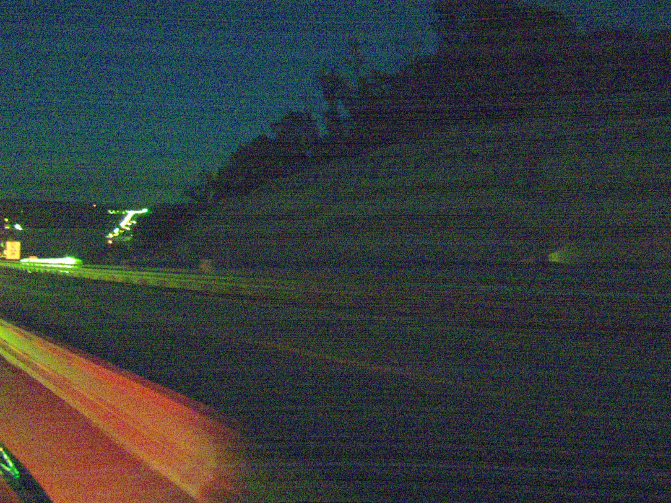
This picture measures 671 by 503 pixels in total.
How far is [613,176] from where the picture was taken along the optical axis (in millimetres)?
41707

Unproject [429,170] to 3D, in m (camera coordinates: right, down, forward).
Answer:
(12.66, -10.63, 56.29)

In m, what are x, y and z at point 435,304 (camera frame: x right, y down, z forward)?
(2.47, 1.28, 10.30)

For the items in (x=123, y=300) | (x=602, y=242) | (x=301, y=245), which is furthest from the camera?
(x=301, y=245)

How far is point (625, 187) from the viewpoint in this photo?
1616 inches

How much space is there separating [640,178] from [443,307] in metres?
41.1

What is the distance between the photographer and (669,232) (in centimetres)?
3832

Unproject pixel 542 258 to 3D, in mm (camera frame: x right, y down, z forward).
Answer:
(22145, 759, 44814)

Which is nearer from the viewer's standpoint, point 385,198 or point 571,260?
point 571,260

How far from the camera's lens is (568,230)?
4356 centimetres

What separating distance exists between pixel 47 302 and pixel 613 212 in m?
46.4

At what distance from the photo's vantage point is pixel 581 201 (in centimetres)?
4324

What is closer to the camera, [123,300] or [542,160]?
[123,300]

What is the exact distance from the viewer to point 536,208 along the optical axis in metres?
45.9

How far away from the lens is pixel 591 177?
42.9 meters

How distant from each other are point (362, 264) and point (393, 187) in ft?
39.3

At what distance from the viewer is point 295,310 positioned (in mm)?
11161

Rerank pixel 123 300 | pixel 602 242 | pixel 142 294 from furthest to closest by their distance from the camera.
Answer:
pixel 602 242 > pixel 142 294 > pixel 123 300

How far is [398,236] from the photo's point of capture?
57.2 meters

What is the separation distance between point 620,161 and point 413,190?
2335 centimetres

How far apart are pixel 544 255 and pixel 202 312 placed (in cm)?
4248

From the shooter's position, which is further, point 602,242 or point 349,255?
point 349,255

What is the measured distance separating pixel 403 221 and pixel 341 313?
47603 millimetres
